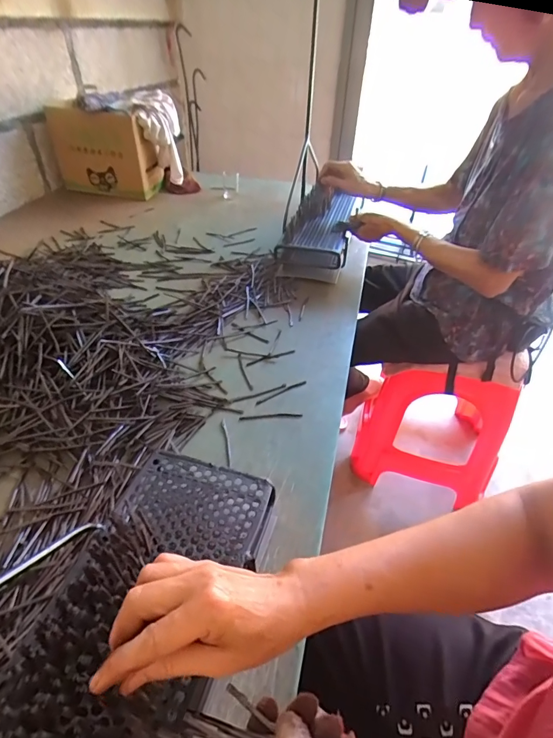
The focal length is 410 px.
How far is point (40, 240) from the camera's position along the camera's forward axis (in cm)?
110.4

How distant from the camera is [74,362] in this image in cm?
64.8

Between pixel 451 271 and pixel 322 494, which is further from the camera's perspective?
pixel 451 271

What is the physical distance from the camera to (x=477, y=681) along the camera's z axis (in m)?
0.393

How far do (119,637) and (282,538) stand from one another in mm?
243

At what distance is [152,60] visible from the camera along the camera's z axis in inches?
77.63

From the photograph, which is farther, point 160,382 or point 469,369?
point 469,369

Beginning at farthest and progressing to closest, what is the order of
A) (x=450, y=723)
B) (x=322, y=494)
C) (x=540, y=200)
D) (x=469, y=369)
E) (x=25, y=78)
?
(x=25, y=78)
(x=469, y=369)
(x=540, y=200)
(x=322, y=494)
(x=450, y=723)

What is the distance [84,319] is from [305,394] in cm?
39.5

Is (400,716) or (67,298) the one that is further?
(67,298)

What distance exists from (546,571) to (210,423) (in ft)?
1.407

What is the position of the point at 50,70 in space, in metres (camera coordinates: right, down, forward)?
(-0.716, -0.948, 1.300)

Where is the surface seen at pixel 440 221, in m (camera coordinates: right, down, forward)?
(0.460, -0.413, 1.151)

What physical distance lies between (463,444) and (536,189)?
962mm

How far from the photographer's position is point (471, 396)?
3.367 feet

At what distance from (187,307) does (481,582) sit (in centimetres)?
69.0

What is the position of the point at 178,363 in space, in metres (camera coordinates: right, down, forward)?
(-0.170, -0.010, 0.706)

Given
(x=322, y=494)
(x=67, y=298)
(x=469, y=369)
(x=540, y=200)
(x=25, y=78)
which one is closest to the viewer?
(x=322, y=494)

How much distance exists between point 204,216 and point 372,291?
0.583 meters

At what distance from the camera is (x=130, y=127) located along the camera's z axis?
1223 mm

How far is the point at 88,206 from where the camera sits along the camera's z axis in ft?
4.253

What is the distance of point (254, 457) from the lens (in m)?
0.577

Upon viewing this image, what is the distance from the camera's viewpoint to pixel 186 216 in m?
1.291
